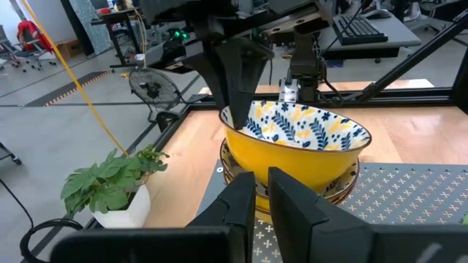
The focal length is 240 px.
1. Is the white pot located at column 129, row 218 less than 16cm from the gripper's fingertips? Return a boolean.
False
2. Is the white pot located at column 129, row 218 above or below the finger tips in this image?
Below
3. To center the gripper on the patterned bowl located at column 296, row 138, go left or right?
Right
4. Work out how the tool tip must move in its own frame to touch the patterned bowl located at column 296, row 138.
5.4cm right, 3.6cm down, 14.0cm forward
